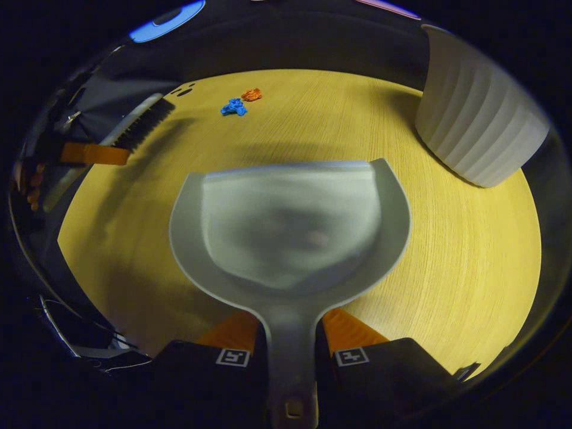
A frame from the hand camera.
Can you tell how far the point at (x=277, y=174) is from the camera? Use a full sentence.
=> Relative to the camera, the point at (x=277, y=174) sits at a depth of 17.9 centimeters.
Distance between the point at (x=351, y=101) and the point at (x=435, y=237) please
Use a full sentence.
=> Measured in 3D, the distance from the point at (x=351, y=101) to the point at (x=435, y=237) is 29.1 centimeters.
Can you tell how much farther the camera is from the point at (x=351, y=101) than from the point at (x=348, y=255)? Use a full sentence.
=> Along the optical axis, the point at (x=351, y=101) is offset behind the point at (x=348, y=255) by 12.4 centimeters.
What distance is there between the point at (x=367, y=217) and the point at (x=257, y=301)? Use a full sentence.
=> Going straight from the point at (x=367, y=217) to the point at (x=257, y=301) covers 12.2 centimeters.
